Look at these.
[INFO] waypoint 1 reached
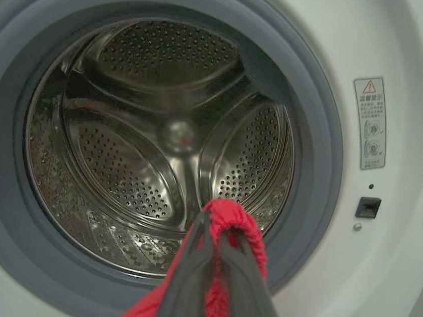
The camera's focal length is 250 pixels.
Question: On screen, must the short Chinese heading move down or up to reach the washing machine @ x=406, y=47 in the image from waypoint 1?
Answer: Up

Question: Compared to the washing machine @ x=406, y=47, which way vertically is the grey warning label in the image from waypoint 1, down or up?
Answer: Down

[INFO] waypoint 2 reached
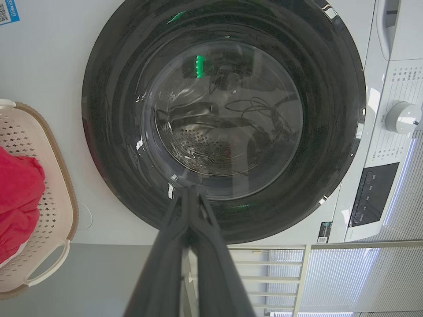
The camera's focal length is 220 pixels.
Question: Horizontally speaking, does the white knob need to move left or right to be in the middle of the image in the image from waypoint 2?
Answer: Left

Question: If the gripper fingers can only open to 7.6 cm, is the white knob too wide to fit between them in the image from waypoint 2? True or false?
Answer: False

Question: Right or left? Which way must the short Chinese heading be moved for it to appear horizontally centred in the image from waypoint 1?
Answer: Left

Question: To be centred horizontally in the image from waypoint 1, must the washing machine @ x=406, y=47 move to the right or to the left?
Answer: Left

